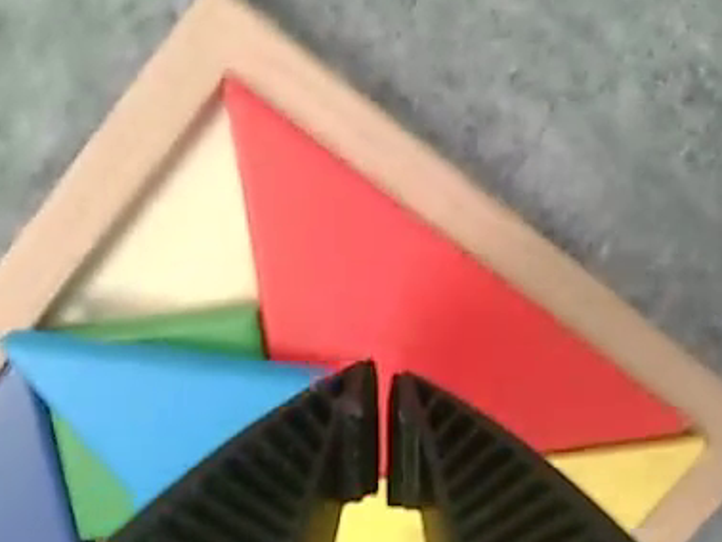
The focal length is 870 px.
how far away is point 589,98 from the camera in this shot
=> Roughly 0.143 metres.
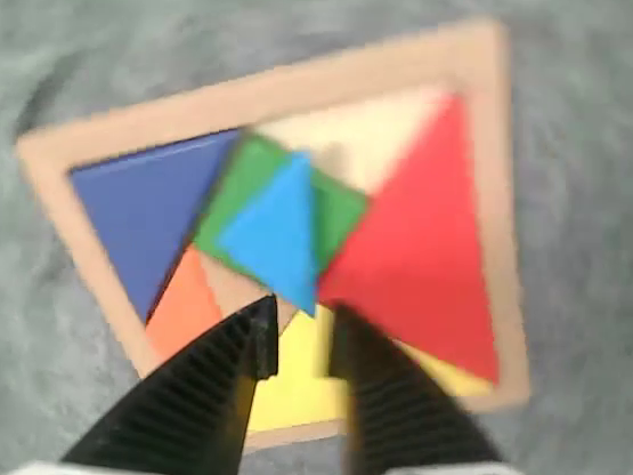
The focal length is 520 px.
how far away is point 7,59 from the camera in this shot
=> Roughly 0.127 metres.
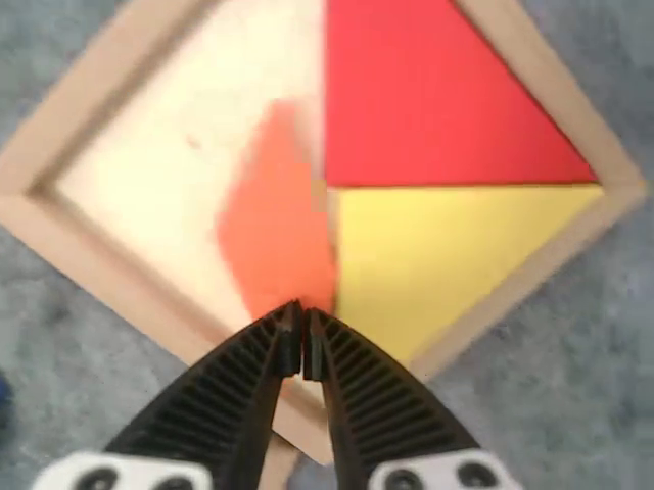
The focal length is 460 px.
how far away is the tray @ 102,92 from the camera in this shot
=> Roughly 0.106 metres.
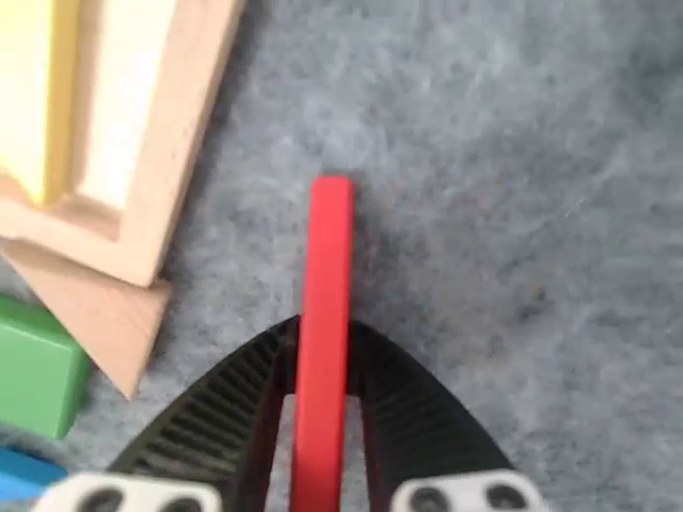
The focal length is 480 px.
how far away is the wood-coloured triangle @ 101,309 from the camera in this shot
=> Roughly 0.112 metres.
